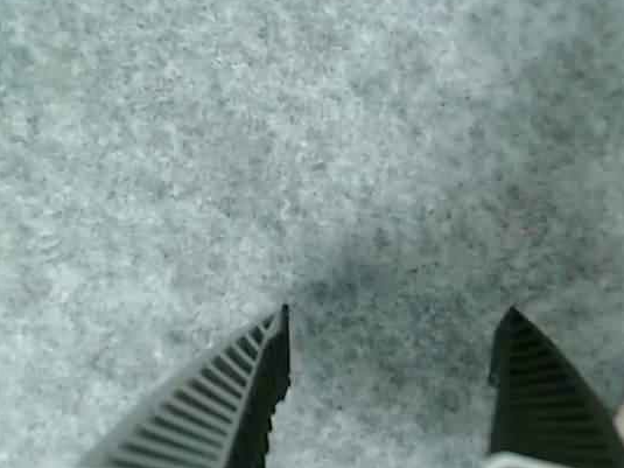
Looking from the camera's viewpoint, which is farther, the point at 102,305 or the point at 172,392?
the point at 102,305

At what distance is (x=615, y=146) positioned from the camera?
0.430 feet

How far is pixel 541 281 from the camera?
0.142 meters

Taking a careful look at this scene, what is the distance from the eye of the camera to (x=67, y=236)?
144mm

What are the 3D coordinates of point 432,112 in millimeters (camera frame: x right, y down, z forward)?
(30, -30, 131)

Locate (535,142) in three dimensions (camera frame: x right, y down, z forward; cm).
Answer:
(5.6, -2.3, 13.2)

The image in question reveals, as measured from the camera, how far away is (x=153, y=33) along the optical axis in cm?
12.9

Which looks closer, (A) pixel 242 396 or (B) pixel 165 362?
(A) pixel 242 396

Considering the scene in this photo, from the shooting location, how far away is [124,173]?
0.456 feet

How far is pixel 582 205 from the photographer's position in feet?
0.445

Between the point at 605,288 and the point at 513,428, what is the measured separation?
73 mm

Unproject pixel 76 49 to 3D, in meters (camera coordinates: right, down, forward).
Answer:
(-0.058, -0.045, 0.131)

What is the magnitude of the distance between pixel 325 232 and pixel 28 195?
79 millimetres

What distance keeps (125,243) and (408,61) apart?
0.088 meters

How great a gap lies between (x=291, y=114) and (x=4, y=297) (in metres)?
0.094

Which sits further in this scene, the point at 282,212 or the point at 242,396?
the point at 282,212

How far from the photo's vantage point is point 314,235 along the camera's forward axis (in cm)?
14.1

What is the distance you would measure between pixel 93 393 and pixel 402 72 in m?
0.125

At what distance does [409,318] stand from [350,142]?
5.1cm

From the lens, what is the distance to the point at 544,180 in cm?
13.4

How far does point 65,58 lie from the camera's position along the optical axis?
0.131m
